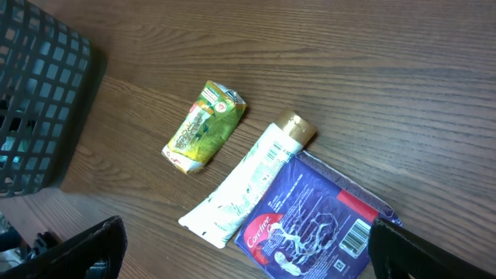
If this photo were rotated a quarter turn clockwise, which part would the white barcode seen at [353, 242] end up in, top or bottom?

Bottom.

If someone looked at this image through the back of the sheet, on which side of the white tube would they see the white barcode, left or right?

Left.

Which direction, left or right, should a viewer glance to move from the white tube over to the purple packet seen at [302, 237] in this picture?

Right.

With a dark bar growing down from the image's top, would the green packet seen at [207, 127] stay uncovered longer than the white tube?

No.

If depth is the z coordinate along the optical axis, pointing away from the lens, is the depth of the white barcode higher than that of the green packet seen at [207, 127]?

No.

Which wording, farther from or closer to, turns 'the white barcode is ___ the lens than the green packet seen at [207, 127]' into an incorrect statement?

Farther from.

